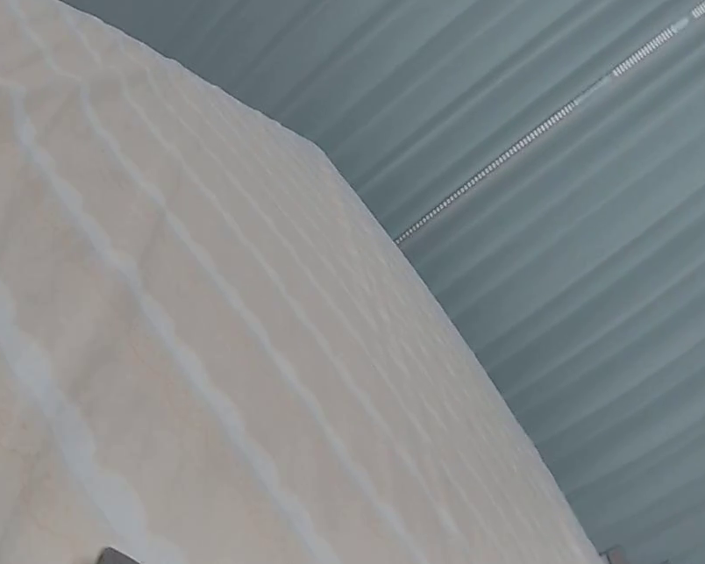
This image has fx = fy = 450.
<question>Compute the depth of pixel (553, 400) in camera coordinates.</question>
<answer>1338 mm.</answer>
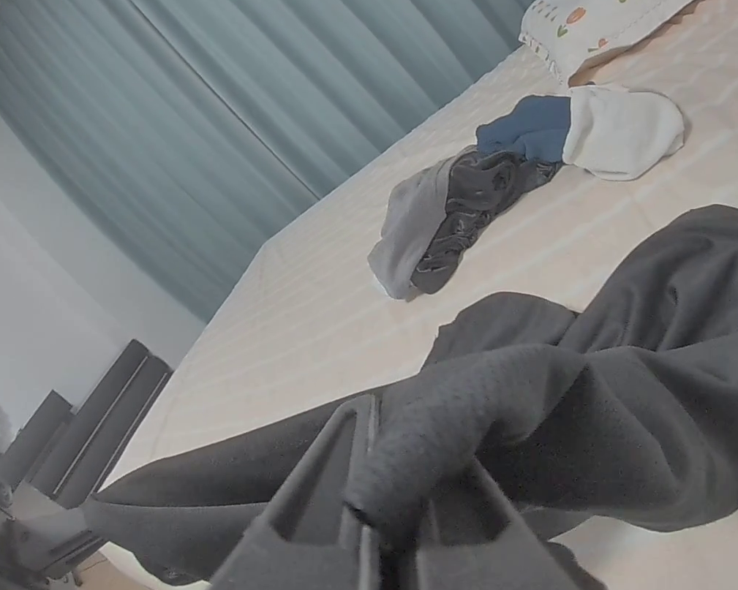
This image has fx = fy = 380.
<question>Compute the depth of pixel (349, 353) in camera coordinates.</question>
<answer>610 mm.</answer>
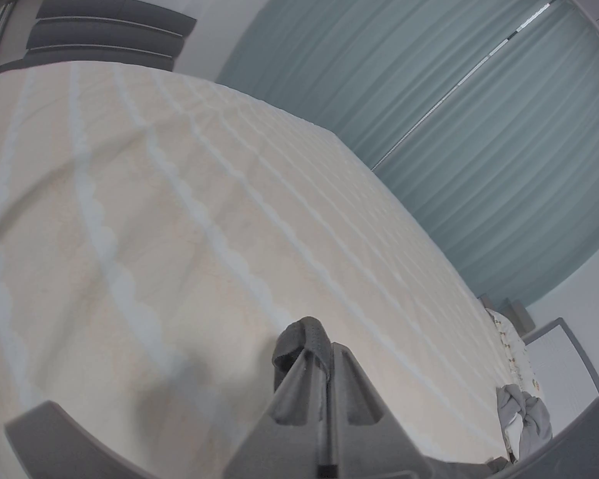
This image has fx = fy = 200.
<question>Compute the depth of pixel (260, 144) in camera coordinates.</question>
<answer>326 mm.</answer>
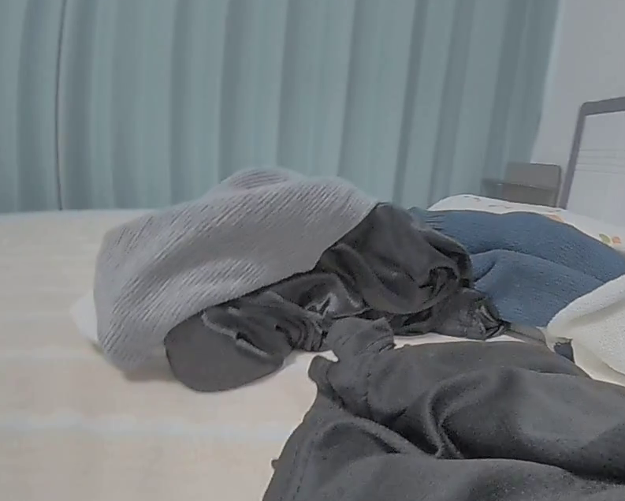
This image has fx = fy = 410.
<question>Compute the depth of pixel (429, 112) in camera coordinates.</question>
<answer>1462 mm.</answer>
